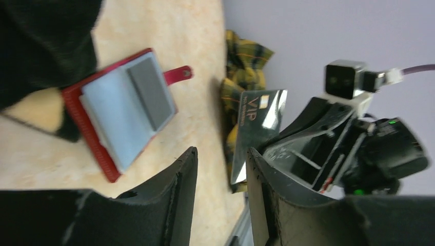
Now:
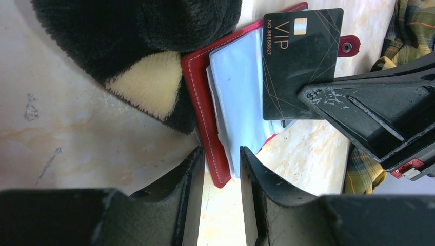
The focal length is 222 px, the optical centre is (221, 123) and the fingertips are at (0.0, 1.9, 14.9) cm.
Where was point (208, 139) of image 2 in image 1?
[94, 145]
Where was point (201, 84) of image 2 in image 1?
[81, 107]
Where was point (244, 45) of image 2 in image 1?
[109, 79]
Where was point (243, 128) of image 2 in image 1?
[121, 134]
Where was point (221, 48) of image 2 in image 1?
[91, 82]
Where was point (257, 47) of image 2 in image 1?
[120, 79]
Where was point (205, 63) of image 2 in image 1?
[80, 93]
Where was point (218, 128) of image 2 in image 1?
[100, 137]
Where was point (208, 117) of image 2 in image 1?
[90, 130]
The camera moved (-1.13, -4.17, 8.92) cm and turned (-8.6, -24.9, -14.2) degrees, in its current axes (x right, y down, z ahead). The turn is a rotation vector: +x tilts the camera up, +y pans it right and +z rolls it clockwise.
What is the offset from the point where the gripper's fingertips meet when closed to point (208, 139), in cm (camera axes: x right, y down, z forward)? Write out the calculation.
In image 1: (94, 145)
Lens distortion: small
Corrected for the turn = (94, 145) rotated by (8.6, 24.9, 14.2) degrees = (204, 94)
Disparity in y = 94 - 139 = -45 px
Pixels from centre = 94 - 123 = -29 px
Depth = (focal length × move down - pixels from centre × move ahead) / disparity = (222 × (-4.17) - (-29) × 8.92) / (-45) = (-925.74 - (-258.68)) / (-45) = -667.06 / (-45) = 14.8 cm
Right of the camera = (x - centre x) × depth / focal length = (208 - 221) × 14.8 / 222 = -0.9 cm
Down from the camera = (y - centre y) × depth / focal length = (139 - 123) × 14.8 / 222 = 1.1 cm
Offset = (right, down, depth) - fingertips = (-0.9, 1.1, 14.8) - (0.0, 1.9, 14.9) = (-0.9, -0.8, -0.1) cm
Would closing now pinch that exact spot? maybe
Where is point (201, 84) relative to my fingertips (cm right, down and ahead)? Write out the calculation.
In image 1: (81, 107)
Lens distortion: small
Corrected for the turn = (81, 107) rotated by (8.6, 24.9, 14.2) degrees = (200, 58)
Disparity in y = 58 - 84 = -26 px
Pixels from centre = 58 - 123 = -65 px
Depth = (focal length × move down - pixels from centre × move ahead) / disparity = (222 × (-4.17) - (-65) × 8.92) / (-26) = (-925.74 - (-579.8)) / (-26) = -345.94 / (-26) = 13.3 cm
Right of the camera = (x - centre x) × depth / focal length = (201 - 221) × 13.3 / 222 = -1.2 cm
Down from the camera = (y - centre y) × depth / focal length = (84 - 123) × 13.3 / 222 = -2.3 cm
Offset = (right, down, depth) - fingertips = (-1.2, -2.3, 13.3) - (0.0, 1.9, 14.9) = (-1.2, -4.2, -1.6) cm
Would closing now pinch that exact spot? no
